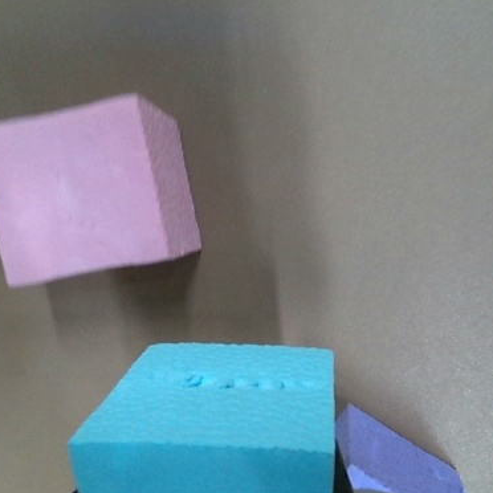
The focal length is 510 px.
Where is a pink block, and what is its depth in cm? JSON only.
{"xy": [89, 192], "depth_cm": 18.2}
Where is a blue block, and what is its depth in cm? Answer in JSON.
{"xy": [203, 459], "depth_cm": 10.8}
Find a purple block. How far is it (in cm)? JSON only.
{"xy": [383, 461], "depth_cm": 21.1}
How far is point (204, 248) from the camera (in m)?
0.241
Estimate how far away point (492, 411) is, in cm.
23.2
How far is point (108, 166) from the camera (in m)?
0.180
